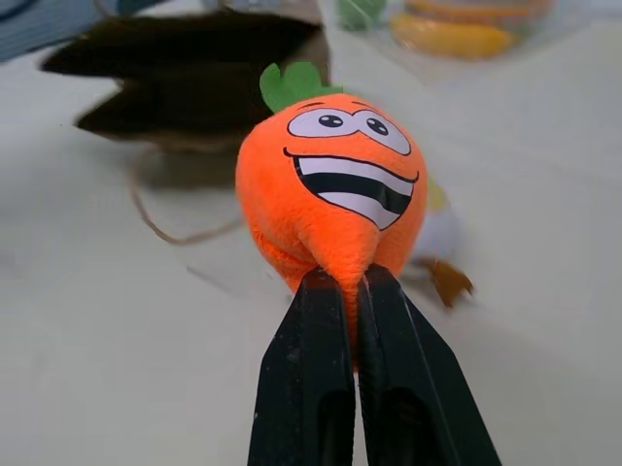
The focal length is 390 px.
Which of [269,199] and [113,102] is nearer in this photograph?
[269,199]

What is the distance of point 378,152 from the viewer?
11.0cm

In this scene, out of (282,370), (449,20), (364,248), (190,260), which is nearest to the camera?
(282,370)

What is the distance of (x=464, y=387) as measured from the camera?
0.202 ft

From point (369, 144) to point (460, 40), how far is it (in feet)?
1.406

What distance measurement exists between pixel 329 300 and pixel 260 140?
0.059 metres

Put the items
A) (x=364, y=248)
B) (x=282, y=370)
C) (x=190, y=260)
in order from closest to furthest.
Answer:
1. (x=282, y=370)
2. (x=364, y=248)
3. (x=190, y=260)

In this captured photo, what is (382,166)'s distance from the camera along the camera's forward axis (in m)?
0.108

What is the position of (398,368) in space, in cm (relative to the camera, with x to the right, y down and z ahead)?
(1.5, 2.2, 6.2)

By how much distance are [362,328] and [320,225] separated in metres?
0.029

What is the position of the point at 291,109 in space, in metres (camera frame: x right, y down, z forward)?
(-0.005, -0.039, 0.125)

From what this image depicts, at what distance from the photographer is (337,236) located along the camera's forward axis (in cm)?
9.0

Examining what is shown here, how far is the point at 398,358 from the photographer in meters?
0.063

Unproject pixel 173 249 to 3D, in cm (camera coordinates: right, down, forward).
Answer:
(-9.9, 1.5, 28.7)

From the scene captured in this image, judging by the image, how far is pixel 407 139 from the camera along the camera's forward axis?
0.127 metres

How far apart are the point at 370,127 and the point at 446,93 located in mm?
346

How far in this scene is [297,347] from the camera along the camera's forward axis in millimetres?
68

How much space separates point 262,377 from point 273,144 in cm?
6.9

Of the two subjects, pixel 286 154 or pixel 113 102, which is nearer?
pixel 286 154

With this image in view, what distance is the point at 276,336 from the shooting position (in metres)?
0.072

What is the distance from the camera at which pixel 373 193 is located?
0.331 ft

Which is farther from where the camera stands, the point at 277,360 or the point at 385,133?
the point at 385,133

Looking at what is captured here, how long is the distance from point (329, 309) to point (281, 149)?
0.173 feet
